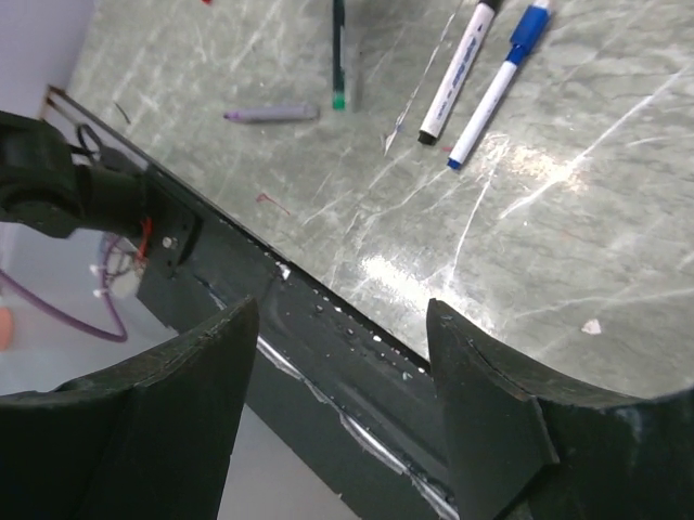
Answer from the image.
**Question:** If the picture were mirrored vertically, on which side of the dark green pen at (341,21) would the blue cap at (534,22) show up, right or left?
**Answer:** Right

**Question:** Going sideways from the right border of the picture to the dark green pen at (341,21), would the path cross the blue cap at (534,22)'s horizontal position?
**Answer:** Yes

